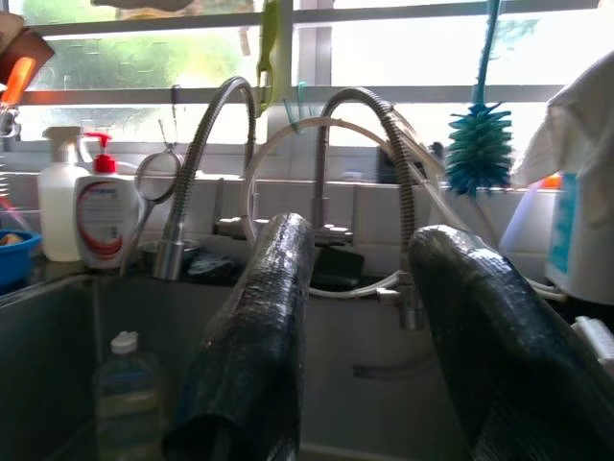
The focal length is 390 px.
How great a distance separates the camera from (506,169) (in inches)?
13.45

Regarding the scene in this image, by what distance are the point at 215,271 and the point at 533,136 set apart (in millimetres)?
435

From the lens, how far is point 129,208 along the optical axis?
54.7cm

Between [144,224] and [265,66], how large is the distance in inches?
11.20

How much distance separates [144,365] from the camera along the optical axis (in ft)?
1.634

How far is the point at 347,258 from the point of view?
523mm

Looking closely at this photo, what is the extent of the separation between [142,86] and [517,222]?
61.8cm

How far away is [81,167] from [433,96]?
521 mm

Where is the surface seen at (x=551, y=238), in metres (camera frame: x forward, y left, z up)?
(0.447, -0.283, -0.015)

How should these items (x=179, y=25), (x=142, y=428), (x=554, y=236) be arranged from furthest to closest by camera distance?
(x=179, y=25) > (x=142, y=428) > (x=554, y=236)

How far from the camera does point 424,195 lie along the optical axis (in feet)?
1.518

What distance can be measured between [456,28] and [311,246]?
1.890 ft

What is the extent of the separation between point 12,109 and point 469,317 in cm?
76.8

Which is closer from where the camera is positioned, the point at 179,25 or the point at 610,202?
the point at 610,202

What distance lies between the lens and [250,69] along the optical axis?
1.907 feet

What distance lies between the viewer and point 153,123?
1.992ft

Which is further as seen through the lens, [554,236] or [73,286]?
[73,286]

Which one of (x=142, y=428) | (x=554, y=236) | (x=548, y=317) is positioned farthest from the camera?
(x=142, y=428)

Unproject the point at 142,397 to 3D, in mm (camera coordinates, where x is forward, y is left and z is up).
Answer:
(500, 221, -225)

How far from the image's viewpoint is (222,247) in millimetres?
558

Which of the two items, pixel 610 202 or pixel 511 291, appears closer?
pixel 511 291

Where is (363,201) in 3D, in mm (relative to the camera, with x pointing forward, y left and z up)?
(515, -72, 33)

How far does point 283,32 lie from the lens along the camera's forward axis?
52.7cm
